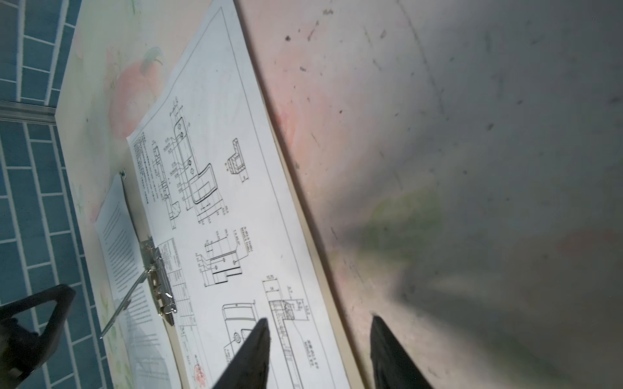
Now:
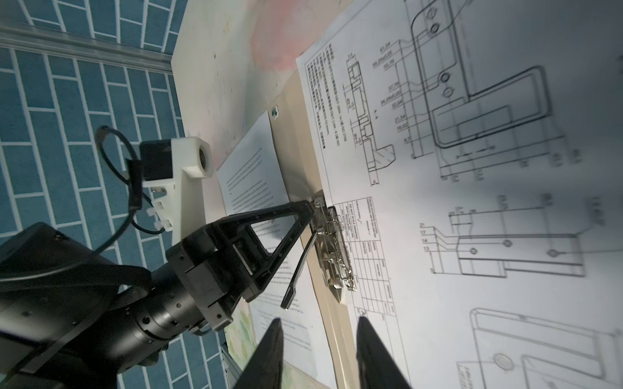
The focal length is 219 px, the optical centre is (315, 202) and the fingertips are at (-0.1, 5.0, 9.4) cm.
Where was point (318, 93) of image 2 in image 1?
[140, 163]
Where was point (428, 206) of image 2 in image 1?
[196, 241]
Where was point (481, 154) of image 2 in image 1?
[207, 207]
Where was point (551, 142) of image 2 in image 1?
[220, 202]
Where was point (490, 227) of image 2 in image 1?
[217, 251]
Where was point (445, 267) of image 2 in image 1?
[209, 281]
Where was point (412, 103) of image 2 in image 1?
[181, 176]
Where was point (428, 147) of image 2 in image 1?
[191, 203]
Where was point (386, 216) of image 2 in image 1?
[181, 250]
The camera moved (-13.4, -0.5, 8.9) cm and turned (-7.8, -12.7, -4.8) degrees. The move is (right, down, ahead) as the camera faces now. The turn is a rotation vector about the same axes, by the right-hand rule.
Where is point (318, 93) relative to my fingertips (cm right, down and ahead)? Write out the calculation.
In image 1: (140, 163)
Lens distortion: small
Corrected for the turn = (140, 163) rotated by (7.8, 12.7, 4.8) degrees = (209, 127)
Parallax in x = 209 − 318 = -109 px
Pixels from centre = 209 − 315 = -106 px
Depth = (focal length × move right − pixels from centre × move ahead) / parallax = (219 × (-13.4) − (-106) × 8.9) / (-109) = (-2934.6 − (-943.4)) / (-109) = -1991.2 / (-109) = 18.3 cm
Right of the camera ≈ 0.2 cm
Down from the camera ≈ -8.6 cm
From the fingertips = (right, down, depth) − fingertips = (0.2, -8.6, 18.3) − (-0.1, 5.0, 9.4) = (0.3, -13.6, 8.9) cm
If I closed now, would that point be between the fingertips? no
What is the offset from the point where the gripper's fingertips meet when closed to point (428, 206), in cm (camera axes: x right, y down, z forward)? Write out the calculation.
In image 1: (196, 241)
Lens distortion: small
Corrected for the turn = (196, 241) rotated by (7.8, 12.7, 4.8) degrees = (253, 202)
Parallax in x = 253 − 428 = -175 px
Pixels from centre = 253 − 315 = -62 px
Depth = (focal length × move right − pixels from centre × move ahead) / parallax = (219 × (-13.4) − (-62) × 8.9) / (-175) = (-2934.6 − (-551.8)) / (-175) = -2382.8 / (-175) = 13.6 cm
Right of the camera = (x − centre x) × depth / focal length = (428 − 315) × 13.6 / 219 = 7.0 cm
Down from the camera = (y − centre y) × depth / focal length = (206 − 202) × 13.6 / 219 = 0.2 cm
From the fingertips = (right, down, depth) − fingertips = (7.0, 0.2, 13.6) − (-0.1, 5.0, 9.4) = (7.1, -4.8, 4.2) cm
If I closed now, would that point be between the fingertips? no
